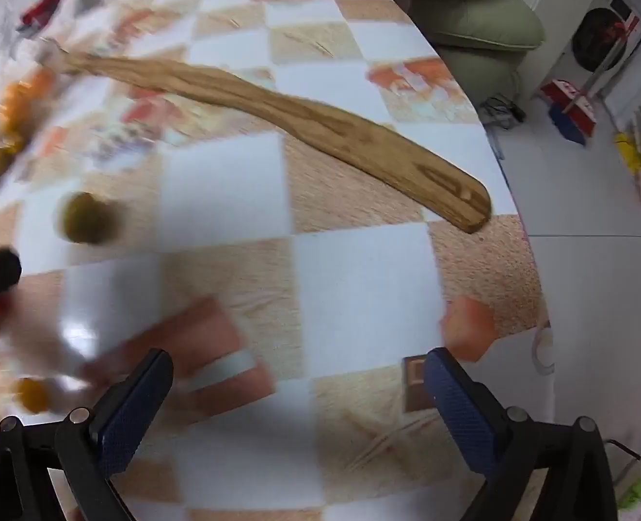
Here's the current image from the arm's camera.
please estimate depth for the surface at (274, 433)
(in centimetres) 10cm
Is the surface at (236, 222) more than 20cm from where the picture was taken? nope
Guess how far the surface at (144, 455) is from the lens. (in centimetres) 9cm
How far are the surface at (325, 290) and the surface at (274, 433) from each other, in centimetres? 6cm
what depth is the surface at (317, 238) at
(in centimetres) 12cm
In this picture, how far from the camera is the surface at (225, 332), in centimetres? 11cm
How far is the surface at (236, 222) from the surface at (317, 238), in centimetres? 4cm
